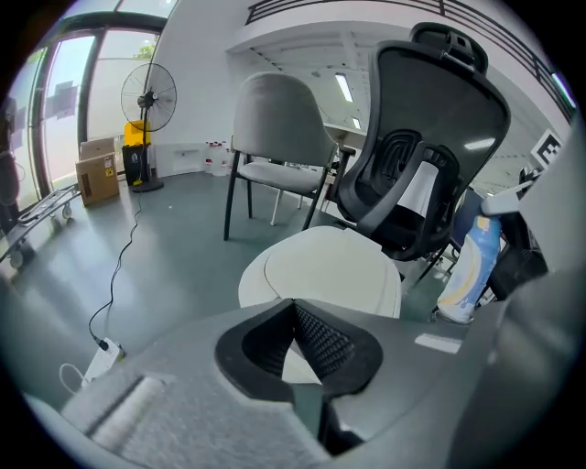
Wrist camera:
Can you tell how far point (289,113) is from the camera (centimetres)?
Estimated at 34.6 centimetres.
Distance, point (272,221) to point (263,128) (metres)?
Just about 0.736 metres.
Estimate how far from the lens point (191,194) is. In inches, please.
Estimated at 50.6 inches.
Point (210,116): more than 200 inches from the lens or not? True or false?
False
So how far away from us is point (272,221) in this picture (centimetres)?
Close to 107.5 centimetres.
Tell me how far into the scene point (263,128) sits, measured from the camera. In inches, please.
Close to 15.2 inches.
